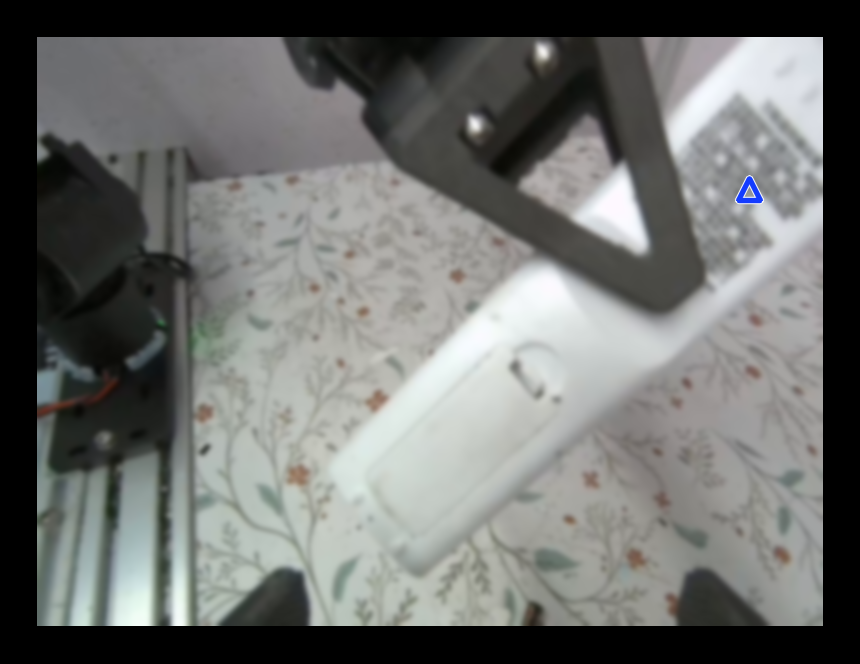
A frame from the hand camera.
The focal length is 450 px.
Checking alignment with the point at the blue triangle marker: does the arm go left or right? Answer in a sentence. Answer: I'd say right.
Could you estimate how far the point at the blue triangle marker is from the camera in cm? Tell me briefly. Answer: Around 11.3 cm.
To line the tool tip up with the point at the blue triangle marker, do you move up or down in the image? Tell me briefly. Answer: Up.
